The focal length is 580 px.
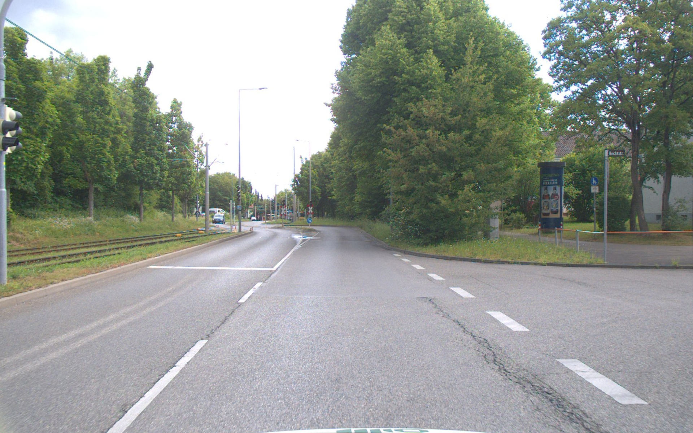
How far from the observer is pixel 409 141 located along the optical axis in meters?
31.2

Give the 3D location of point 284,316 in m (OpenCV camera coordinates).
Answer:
(-1.02, 1.49, 8.83)

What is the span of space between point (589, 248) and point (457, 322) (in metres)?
17.4

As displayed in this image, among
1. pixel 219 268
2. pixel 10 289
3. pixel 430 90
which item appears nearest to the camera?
pixel 10 289

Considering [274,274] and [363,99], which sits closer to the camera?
[274,274]

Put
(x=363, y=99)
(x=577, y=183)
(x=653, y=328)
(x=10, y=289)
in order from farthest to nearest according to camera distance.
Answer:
(x=577, y=183)
(x=363, y=99)
(x=10, y=289)
(x=653, y=328)

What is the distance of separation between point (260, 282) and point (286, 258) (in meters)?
6.78

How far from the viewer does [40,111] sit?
29.0 meters

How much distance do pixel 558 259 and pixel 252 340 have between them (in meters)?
14.5

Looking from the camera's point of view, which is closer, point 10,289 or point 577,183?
point 10,289

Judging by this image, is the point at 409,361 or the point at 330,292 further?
the point at 330,292

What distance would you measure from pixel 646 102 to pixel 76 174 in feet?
126

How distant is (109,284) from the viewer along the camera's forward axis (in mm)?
12719

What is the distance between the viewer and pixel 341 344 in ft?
22.6

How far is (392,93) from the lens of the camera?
1229 inches

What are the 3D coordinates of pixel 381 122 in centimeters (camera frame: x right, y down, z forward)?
(156, -458, 3077)

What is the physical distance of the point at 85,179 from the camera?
46.7 meters

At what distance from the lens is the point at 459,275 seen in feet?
48.8

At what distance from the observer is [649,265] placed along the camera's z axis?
17650 millimetres

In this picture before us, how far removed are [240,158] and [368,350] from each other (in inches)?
1512

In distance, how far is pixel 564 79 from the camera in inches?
1065

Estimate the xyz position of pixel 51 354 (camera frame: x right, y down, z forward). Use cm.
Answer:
(-335, 150, 650)

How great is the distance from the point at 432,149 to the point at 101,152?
892 inches
